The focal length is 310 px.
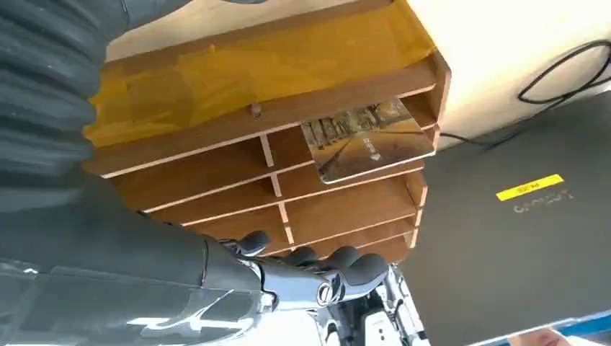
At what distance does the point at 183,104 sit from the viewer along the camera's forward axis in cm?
17.1

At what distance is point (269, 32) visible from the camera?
19.3 centimetres

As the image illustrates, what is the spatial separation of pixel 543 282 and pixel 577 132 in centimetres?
22.9

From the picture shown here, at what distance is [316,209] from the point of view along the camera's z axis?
0.856 feet

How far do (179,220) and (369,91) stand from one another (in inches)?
5.67

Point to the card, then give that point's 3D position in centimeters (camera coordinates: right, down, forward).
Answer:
[366,139], at (3.1, -1.8, 16.0)

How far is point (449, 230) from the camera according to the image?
39.5cm

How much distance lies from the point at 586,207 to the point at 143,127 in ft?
1.50

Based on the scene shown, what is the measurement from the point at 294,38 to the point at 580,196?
0.39 metres

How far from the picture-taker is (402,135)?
159mm

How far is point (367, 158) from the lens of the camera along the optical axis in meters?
0.15

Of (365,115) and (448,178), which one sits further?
(448,178)

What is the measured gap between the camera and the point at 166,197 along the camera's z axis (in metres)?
0.18

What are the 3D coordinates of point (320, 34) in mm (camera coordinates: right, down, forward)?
(9, -86, 191)

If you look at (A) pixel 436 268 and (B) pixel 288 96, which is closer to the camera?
(B) pixel 288 96

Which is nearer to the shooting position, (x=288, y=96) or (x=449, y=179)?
(x=288, y=96)

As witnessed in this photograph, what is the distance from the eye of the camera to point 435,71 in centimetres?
17.8

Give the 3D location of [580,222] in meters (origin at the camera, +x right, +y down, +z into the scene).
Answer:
(0.309, 0.053, 0.347)
